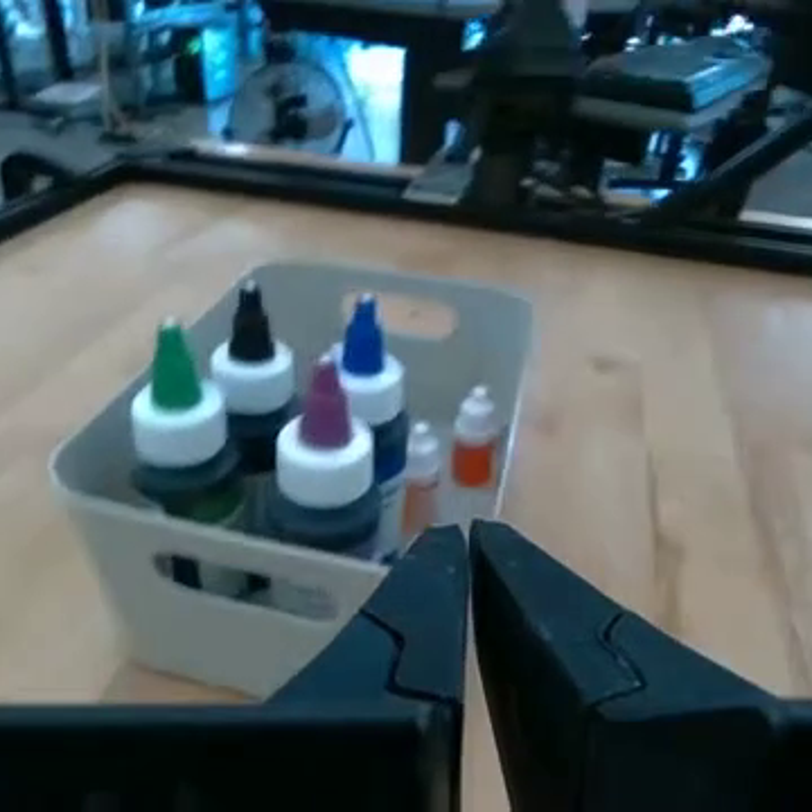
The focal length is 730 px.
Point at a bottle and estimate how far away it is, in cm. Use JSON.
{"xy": [474, 429], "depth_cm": 32.4}
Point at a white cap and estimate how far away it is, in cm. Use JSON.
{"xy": [179, 438], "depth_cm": 21.4}
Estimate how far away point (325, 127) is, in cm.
321.3
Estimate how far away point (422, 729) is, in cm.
3.6
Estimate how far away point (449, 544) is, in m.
0.096
